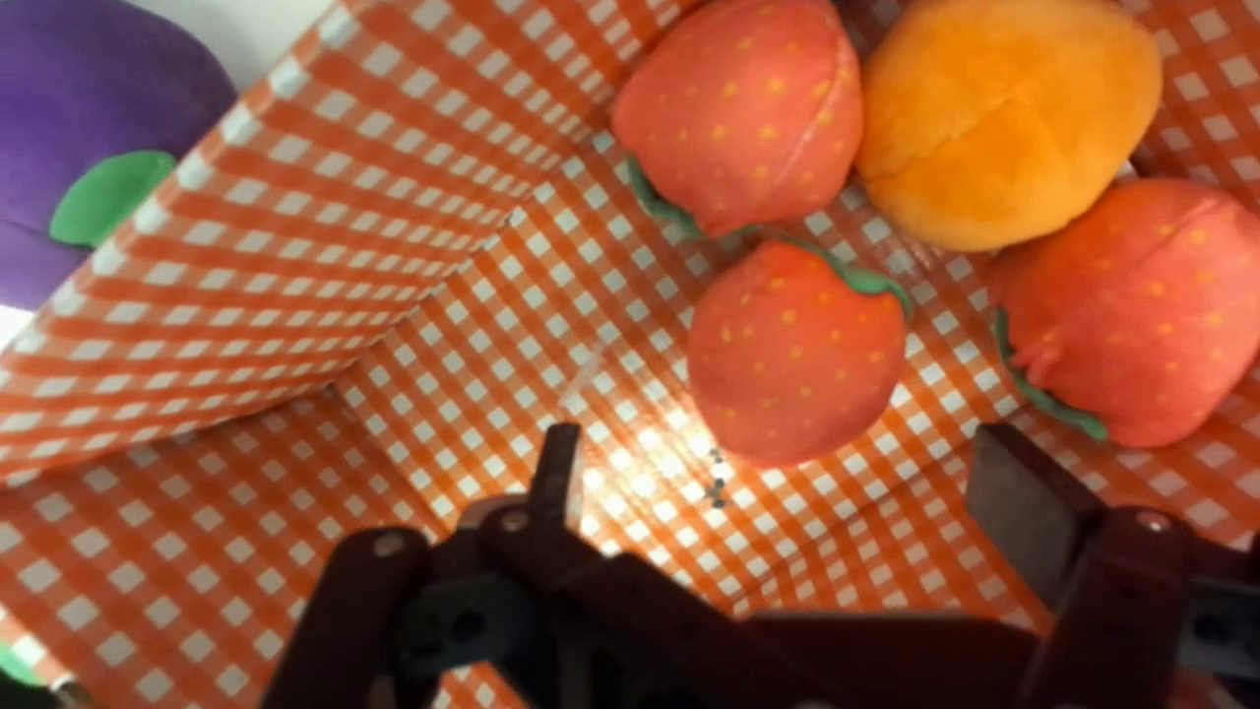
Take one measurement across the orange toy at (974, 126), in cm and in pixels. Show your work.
Physical span ≈ 5.4 cm
Endpoints: (863, 126), (1149, 126)
Span in pixels = 1149 - 863 = 286 px
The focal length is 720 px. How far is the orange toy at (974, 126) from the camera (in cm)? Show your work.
Depth = focal length · physical span / span in pixels = 720 · 5.4 / 286 = 13.6 cm
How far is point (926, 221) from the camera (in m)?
0.15
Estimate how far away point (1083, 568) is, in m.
0.10
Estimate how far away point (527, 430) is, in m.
0.21
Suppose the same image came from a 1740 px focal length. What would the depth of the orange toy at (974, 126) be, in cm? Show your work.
Depth = focal length · physical span / span in pixels = 1740 · 5.4 / 286 = 32.9 cm
